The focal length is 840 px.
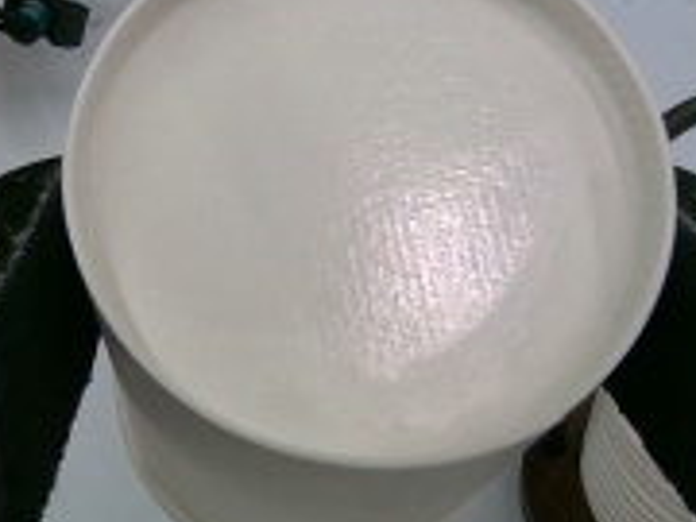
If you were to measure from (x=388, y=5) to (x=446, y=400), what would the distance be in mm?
48

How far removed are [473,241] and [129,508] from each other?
219mm

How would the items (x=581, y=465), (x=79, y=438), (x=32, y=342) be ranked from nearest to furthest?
(x=32, y=342) < (x=581, y=465) < (x=79, y=438)

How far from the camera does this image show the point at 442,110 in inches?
3.87

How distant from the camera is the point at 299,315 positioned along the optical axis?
0.088 m

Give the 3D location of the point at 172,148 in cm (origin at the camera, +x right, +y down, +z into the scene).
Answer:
(-2.0, -1.2, 9.2)

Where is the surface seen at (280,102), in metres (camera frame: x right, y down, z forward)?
(-0.008, -0.018, 0.096)

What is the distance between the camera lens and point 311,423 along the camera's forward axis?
0.083 metres

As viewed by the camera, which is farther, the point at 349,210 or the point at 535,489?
the point at 535,489

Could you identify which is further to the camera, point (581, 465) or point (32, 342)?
point (581, 465)

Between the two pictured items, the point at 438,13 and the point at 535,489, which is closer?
the point at 438,13

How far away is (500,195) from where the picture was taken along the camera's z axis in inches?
3.75

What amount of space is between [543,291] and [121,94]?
0.167ft

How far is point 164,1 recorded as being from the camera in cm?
9.5

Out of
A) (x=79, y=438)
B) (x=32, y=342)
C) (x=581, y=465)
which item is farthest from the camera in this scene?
(x=79, y=438)

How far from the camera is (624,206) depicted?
3.71 inches

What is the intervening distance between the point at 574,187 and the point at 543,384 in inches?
0.91

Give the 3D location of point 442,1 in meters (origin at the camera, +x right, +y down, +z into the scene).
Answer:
(0.011, -0.031, 0.102)

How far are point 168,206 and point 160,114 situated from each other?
0.43 inches

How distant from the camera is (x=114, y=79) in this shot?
0.092 m

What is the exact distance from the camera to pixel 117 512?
0.275 metres

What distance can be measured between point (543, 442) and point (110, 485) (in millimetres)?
144

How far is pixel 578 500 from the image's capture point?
26.0cm
